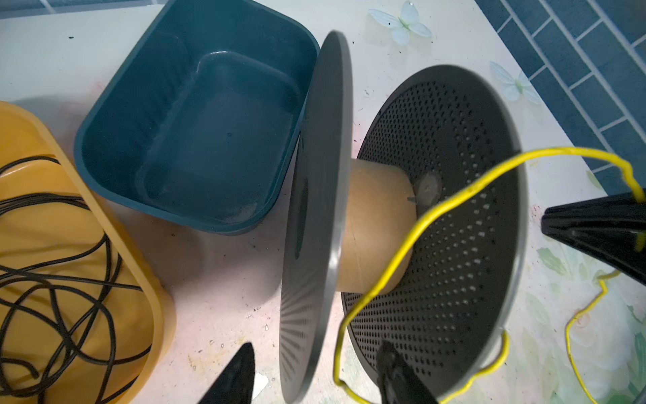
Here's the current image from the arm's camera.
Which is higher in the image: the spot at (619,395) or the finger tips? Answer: the finger tips
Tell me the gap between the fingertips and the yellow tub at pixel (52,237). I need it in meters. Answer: 0.275 meters
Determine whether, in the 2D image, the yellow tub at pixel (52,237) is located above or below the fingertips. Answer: above
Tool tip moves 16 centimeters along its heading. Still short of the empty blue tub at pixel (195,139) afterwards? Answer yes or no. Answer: yes
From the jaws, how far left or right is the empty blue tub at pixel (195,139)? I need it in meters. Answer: 0.135 meters to the left
